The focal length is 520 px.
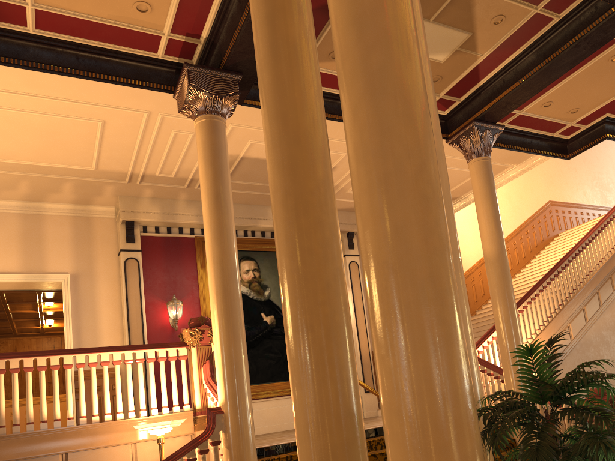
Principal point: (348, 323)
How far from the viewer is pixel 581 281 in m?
10.8

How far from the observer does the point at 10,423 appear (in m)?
13.2

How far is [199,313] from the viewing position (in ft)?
34.4

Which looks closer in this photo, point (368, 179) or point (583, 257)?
point (368, 179)

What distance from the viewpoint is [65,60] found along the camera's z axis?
5733 millimetres

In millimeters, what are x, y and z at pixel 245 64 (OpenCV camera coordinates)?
(-1217, -2965, 5976)

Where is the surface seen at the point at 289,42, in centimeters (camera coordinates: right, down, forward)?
(-34, -150, 279)

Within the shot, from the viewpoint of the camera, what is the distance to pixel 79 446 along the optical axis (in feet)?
19.3

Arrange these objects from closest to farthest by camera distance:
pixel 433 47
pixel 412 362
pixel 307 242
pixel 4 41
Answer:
1. pixel 412 362
2. pixel 307 242
3. pixel 4 41
4. pixel 433 47

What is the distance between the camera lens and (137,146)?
26.7ft

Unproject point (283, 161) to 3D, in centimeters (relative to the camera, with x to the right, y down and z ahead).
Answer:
(-35, -84, 270)

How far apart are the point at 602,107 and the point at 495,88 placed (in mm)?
2449

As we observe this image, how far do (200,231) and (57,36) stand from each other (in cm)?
541

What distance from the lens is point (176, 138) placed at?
26.6 feet

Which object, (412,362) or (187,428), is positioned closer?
(412,362)

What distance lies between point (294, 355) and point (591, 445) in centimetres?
138

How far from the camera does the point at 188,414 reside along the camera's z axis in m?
6.53

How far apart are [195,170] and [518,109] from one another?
551 centimetres

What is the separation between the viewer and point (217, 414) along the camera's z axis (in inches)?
216

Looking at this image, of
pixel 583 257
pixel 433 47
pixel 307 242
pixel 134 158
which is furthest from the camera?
pixel 583 257

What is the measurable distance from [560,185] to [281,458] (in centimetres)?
1476

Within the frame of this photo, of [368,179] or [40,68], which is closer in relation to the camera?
[368,179]

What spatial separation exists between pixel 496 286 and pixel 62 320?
10241mm
